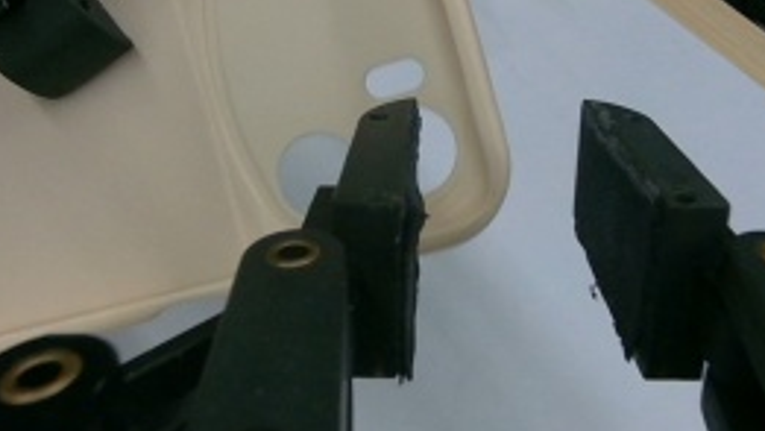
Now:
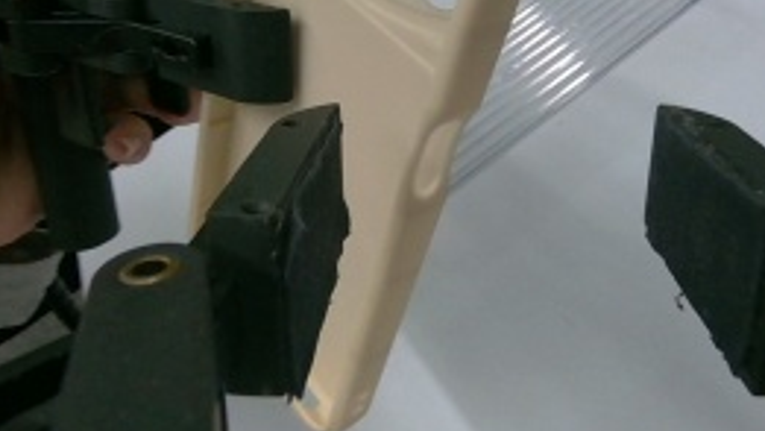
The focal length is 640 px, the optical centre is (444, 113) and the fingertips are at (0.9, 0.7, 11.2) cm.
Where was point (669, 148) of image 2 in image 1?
[587, 142]
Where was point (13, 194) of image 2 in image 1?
out of view
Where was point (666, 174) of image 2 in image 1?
[586, 167]
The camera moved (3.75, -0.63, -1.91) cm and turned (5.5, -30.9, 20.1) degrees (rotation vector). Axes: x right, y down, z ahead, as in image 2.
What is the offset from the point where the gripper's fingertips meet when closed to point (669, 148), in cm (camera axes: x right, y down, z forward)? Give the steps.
Match in image 1: (587, 142)
Lens distortion: small
Without the rotation = (587, 142) rotated by (-5.5, 30.9, -20.1) degrees = (1060, 80)
Shift in x = 1060 - 669 = 391 px
Pixels from centre = 1060 - 444 = 616 px
Depth = (focal length * move right - pixels from centre * move ahead) / shift = (640 * 3.75 - 616 * (-1.91)) / 391 = (2400 - (-1176.56)) / 391 = 3576.56 / 391 = 9.1 cm
Right of the camera = (x - centre x) * depth / focal length = (669 - 444) * 9.1 / 640 = 3.2 cm
Down from the camera = (y - centre y) * depth / focal length = (148 - 113) * 9.1 / 640 = 0.5 cm
From the fingertips = (right, down, depth) - fingertips = (3.2, 0.5, 9.1) - (0.9, 0.7, 11.2) = (2.3, -0.2, -2.1) cm
Between the fingers? maybe
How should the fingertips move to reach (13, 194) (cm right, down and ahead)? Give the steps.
Match in image 1: out of view, so can't triangulate
Estimated depth: about 23.2 cm
Right of the camera: about -15.8 cm
Down from the camera: about 3.0 cm
From the fingertips = (right, down, depth) - fingertips = (-15.8, 3.0, 23.2) - (0.9, 0.7, 11.2) = (-16.7, 2.3, 12.0) cm
Between the fingers? no
